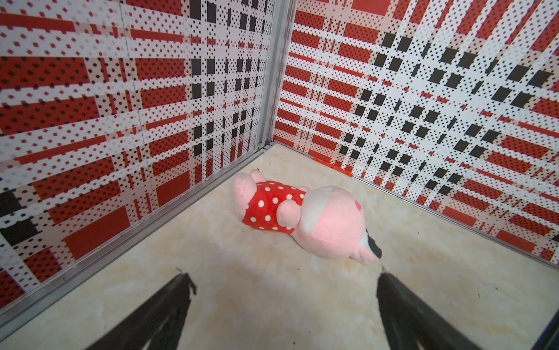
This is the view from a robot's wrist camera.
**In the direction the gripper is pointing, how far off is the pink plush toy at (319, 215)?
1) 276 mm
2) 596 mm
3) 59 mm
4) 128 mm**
4) 128 mm

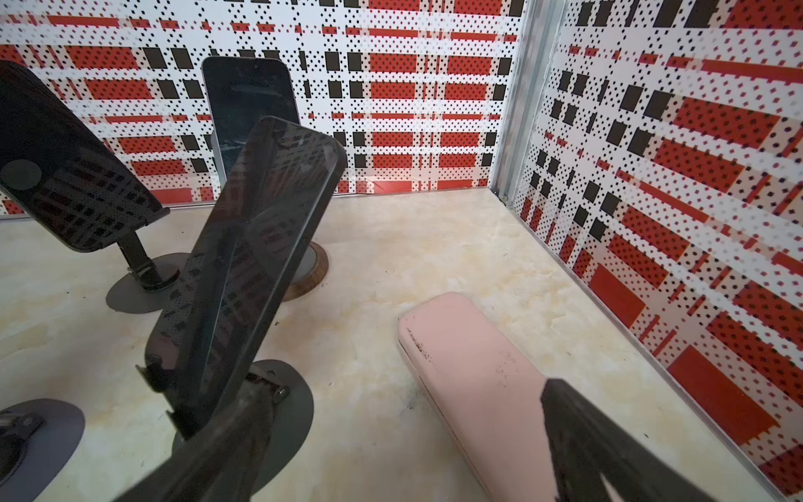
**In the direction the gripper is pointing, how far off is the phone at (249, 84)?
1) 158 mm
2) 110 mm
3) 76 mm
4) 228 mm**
4) 228 mm

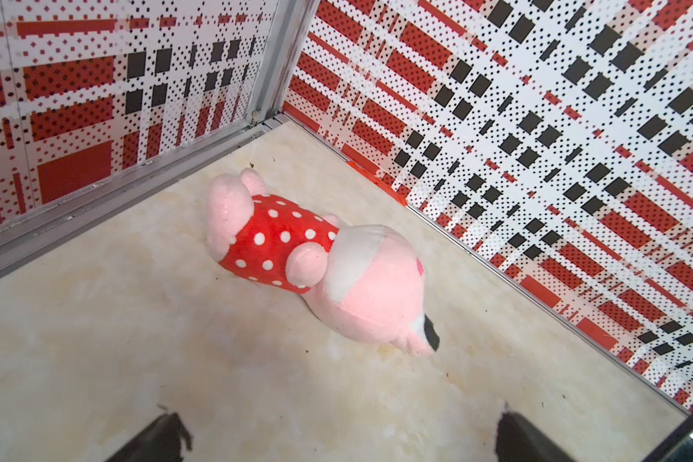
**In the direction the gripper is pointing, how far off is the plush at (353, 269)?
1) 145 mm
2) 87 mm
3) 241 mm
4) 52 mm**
1) 145 mm

